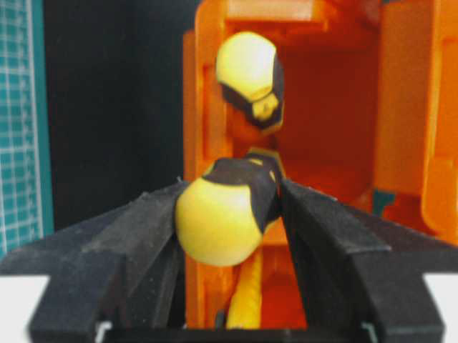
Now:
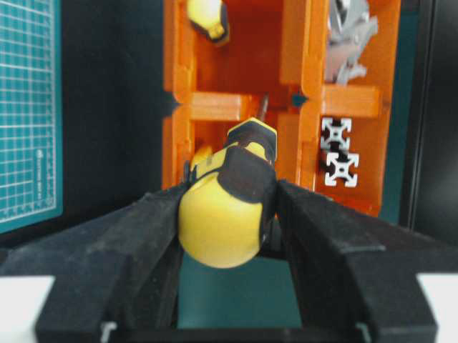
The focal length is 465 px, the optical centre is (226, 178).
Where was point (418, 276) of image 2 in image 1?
on the gripper
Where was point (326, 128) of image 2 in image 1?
out of view
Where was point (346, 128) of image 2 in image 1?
out of view
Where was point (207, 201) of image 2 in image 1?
moved
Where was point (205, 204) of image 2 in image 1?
moved
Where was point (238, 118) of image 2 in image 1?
hidden
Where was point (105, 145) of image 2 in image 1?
hidden
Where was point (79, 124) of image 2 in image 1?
[80, 207]
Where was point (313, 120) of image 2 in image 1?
hidden
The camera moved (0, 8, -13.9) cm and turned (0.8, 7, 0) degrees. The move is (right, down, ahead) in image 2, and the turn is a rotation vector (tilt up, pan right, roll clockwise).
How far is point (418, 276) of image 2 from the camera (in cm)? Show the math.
In image 1: it moves with the camera, so can't triangulate
Estimated depth ≈ 8.0 cm
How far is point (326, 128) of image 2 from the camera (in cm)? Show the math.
In image 1: out of view, so can't triangulate
Estimated depth ≈ 32.9 cm
